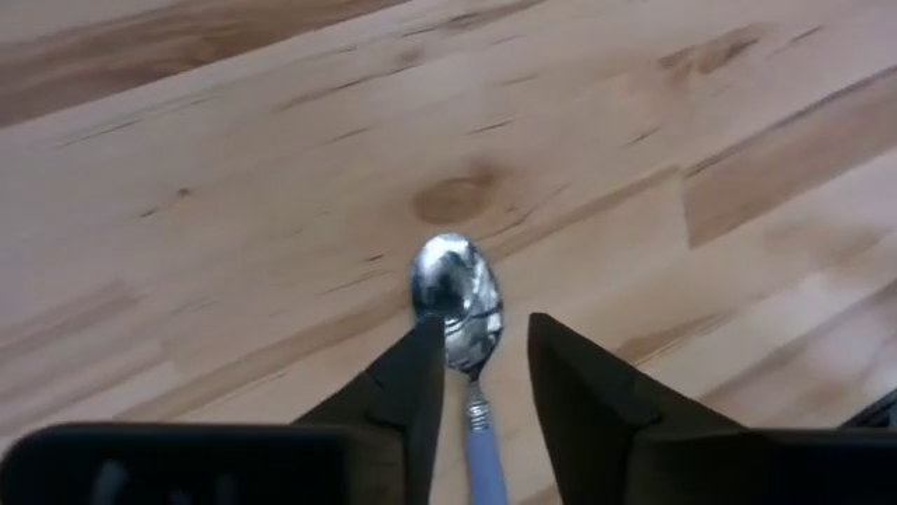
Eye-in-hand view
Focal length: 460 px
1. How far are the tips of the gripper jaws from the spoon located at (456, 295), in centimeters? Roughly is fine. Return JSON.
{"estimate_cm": 6}
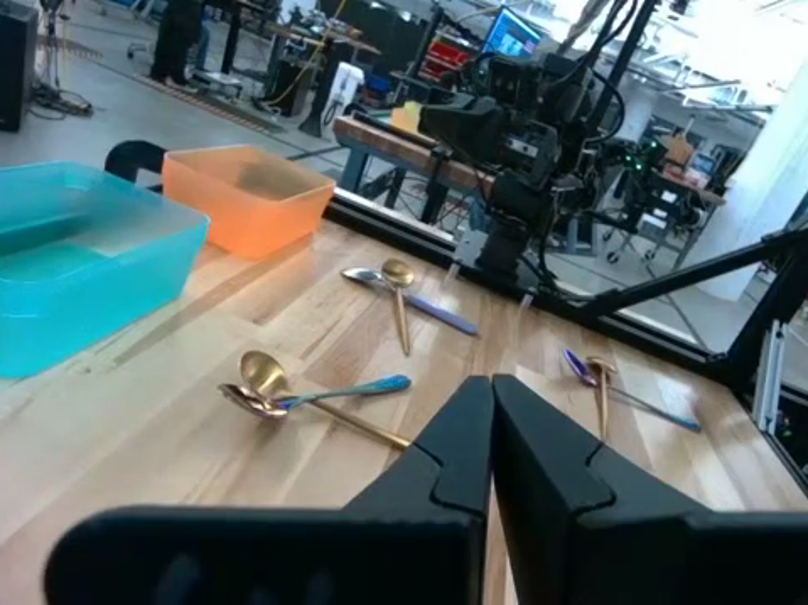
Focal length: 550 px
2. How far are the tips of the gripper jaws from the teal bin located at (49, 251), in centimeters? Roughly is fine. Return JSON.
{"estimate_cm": 45}
